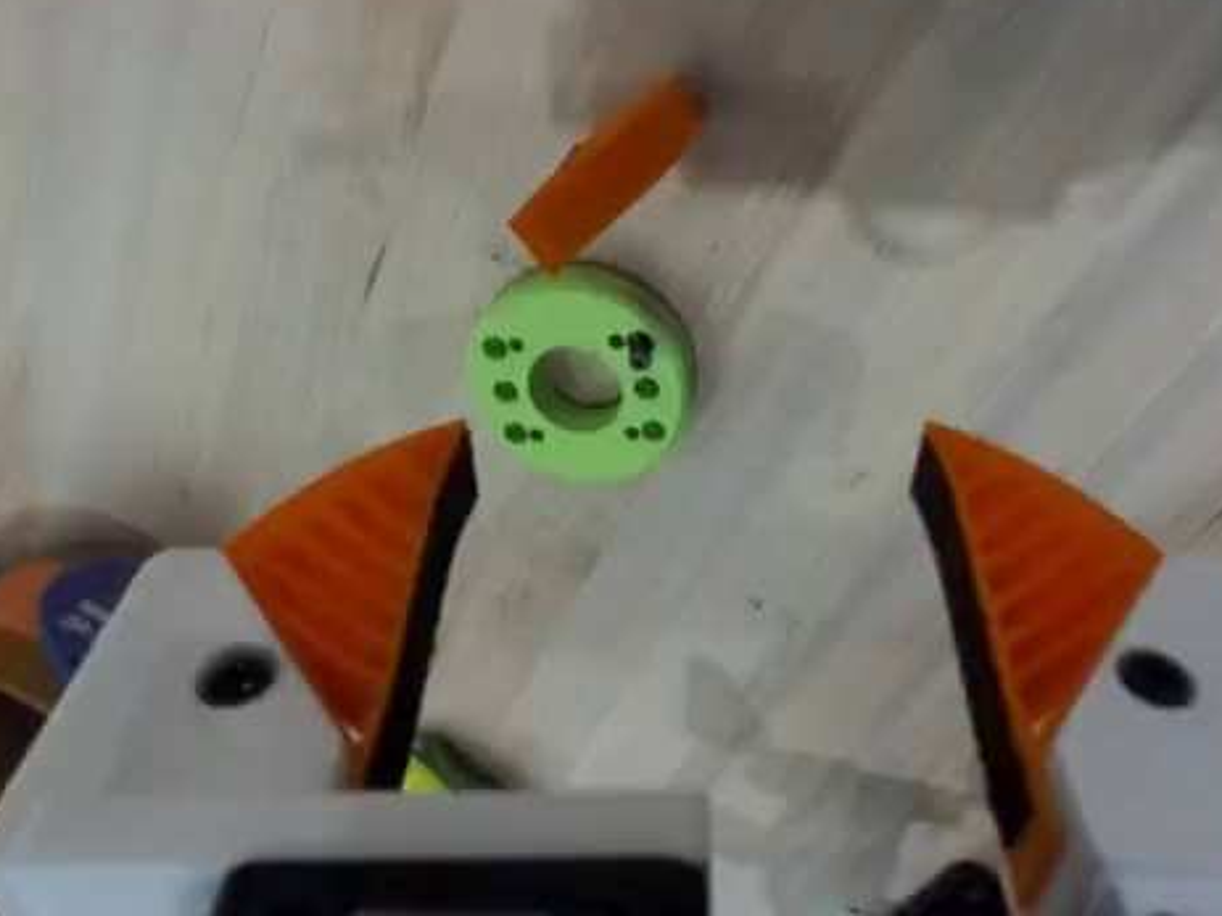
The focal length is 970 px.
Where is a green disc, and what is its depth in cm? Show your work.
Location: (574, 320)
Edges: (468, 372), (692, 372)
Apparent size = 692 − 468 = 224 px
True size ≈ 8.8 cm
Distance = focal length × true size / apparent size = 970 × 8.8 / 224 = 38.1 cm
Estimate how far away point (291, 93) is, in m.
0.35
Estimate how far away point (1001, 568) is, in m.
0.14
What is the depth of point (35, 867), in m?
0.09
